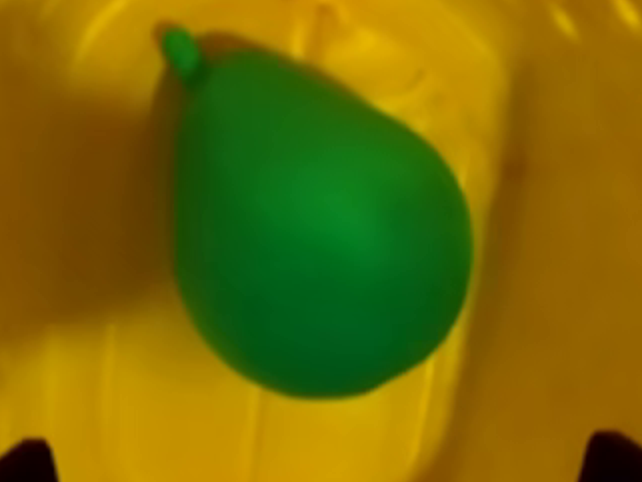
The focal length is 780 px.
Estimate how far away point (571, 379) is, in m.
0.192
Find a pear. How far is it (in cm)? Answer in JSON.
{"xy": [321, 211], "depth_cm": 13.8}
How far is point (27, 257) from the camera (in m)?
0.181
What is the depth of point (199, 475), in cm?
22.3
